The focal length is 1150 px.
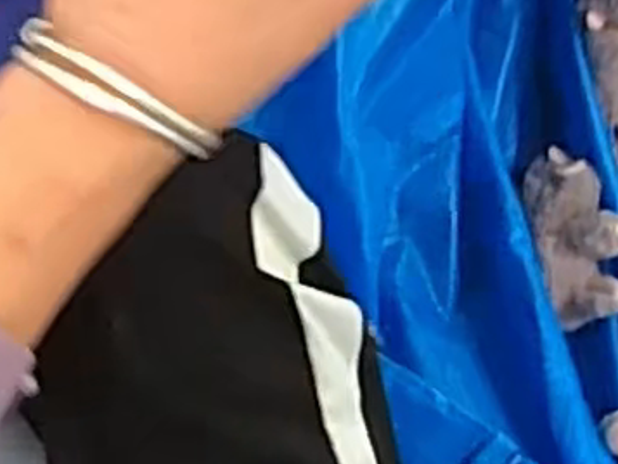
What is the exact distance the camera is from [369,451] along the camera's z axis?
509 millimetres

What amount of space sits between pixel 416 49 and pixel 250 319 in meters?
0.415

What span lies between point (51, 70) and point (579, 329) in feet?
2.085

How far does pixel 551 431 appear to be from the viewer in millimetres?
788

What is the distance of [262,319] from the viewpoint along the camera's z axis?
46.9 centimetres

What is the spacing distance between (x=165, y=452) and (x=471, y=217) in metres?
0.468

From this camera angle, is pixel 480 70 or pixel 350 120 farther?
pixel 480 70

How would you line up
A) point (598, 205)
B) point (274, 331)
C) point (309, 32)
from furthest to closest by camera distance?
point (598, 205)
point (274, 331)
point (309, 32)

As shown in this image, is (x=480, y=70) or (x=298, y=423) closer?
(x=298, y=423)

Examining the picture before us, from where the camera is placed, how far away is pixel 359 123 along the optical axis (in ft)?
2.640

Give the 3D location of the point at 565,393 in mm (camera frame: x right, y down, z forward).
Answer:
(173, 110, 795)

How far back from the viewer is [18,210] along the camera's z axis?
0.323 m

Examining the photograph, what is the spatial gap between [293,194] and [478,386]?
1.223ft

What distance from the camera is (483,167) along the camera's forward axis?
2.867 ft

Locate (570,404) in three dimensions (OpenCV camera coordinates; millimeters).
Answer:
(175, 116, 787)

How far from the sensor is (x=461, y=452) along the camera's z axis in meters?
0.642

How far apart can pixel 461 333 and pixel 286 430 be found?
1.334 feet

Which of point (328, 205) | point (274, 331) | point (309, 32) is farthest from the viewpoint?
point (328, 205)

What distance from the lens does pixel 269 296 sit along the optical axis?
47.1cm

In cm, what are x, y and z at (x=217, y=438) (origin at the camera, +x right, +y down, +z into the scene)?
(-3.6, 8.2, 45.6)

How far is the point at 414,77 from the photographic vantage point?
2.765ft

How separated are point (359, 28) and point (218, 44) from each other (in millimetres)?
464

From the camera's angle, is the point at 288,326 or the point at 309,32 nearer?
the point at 309,32
